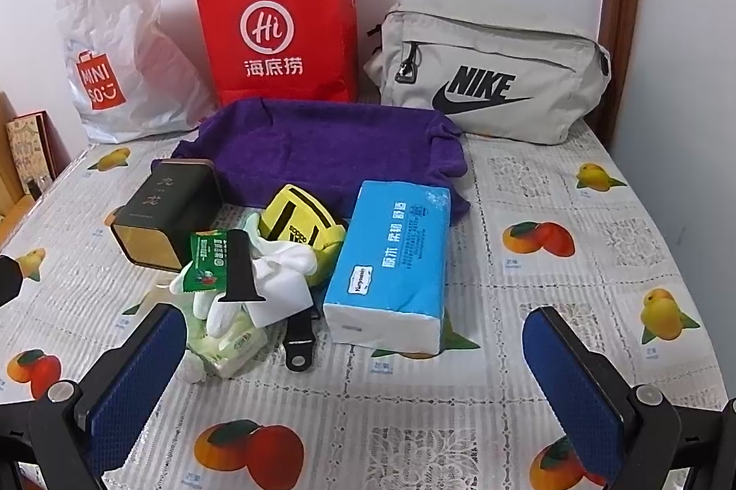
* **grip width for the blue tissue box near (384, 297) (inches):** 3.3
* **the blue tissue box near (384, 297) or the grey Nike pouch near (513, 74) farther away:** grey Nike pouch
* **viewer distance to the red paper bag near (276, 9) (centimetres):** 52.2
